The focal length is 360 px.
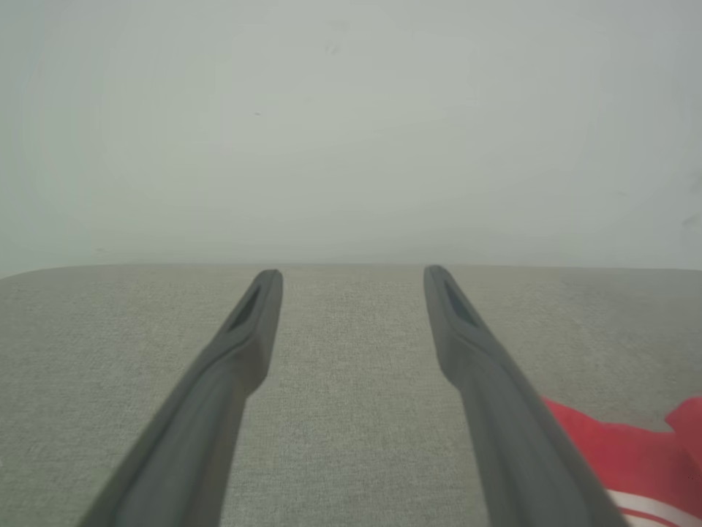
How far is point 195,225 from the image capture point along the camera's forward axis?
0.61 m

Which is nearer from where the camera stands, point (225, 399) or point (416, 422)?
point (225, 399)

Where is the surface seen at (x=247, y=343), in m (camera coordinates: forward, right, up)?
(0.078, -0.022, -0.017)

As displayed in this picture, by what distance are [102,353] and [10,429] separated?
7.8 centimetres

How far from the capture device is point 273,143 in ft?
1.81

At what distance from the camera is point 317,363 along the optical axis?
30.9 centimetres

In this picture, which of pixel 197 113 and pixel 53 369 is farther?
pixel 197 113

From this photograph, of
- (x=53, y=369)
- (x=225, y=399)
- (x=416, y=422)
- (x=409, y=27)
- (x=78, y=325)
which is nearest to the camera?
(x=225, y=399)

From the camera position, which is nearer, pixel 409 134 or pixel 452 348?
pixel 452 348

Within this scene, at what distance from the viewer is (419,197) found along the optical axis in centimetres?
61.2

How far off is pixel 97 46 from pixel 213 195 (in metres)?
0.24

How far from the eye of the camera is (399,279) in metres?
0.45

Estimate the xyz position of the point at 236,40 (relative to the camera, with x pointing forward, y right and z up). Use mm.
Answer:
(484, -156, 304)

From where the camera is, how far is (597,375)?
30.5 centimetres

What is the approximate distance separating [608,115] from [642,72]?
0.08m

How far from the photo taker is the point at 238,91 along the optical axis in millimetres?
516

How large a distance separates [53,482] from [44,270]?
346mm

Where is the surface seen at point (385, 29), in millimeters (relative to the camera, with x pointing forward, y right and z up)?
(488, 48, 328)

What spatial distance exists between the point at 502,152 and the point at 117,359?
58.9 cm

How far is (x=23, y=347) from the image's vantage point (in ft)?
1.05

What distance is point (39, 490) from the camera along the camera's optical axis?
0.21m

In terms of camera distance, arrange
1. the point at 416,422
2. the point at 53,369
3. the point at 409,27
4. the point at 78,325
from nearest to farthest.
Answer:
the point at 416,422 → the point at 53,369 → the point at 78,325 → the point at 409,27

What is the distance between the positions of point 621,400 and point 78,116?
2.411 feet
